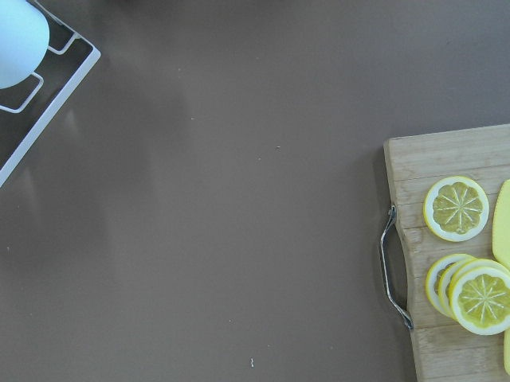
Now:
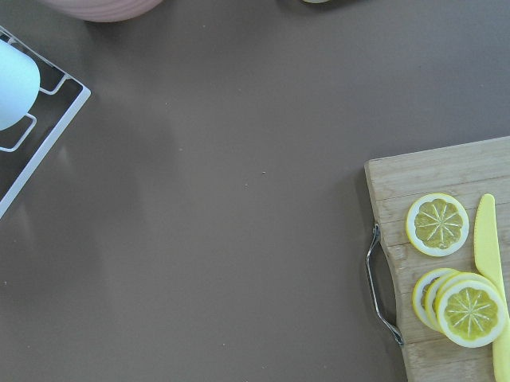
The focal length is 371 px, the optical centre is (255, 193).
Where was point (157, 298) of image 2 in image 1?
[163, 271]
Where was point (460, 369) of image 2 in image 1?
[469, 356]
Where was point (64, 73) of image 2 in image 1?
[73, 32]
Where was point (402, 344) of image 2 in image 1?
[411, 328]
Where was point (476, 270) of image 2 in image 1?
[493, 258]
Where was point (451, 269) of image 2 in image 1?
[467, 255]
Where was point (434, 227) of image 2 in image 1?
[453, 211]
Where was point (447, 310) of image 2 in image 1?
[461, 296]
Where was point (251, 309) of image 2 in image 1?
[259, 286]
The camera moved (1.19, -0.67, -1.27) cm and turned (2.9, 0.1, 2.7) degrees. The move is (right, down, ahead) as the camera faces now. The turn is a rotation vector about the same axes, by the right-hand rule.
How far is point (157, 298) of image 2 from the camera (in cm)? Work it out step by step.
In image 1: (163, 271)
Lens distortion: small
Without the rotation = (163, 271) rotated by (-2.9, -0.1, -2.7) degrees = (165, 295)
Parallax in x = 165 - 157 = 8 px, too small to triangulate
Depth by eye ~ 36.7 cm
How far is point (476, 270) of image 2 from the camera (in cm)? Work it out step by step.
In image 1: (493, 258)
Lens distortion: small
Without the rotation = (493, 258) rotated by (-2.9, -0.1, -2.7) degrees = (498, 266)
Parallax in x = 498 - 476 = 22 px
Pixels from centre = 498 - 255 = 243 px
Depth = (focal length * move right - pixels from centre * move ahead) / parallax = (371 * 1.19 - 243 * (-1.27)) / 22 = (441.49 - (-308.61)) / 22 = 750.1 / 22 = 34.1 cm
